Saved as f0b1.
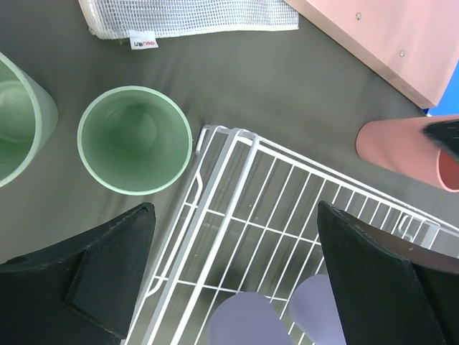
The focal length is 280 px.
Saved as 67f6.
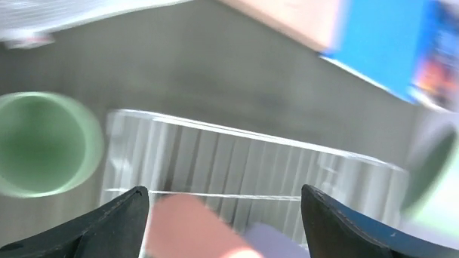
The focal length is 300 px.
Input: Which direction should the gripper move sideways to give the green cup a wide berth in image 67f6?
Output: Right.
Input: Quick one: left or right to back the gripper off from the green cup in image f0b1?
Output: Right.
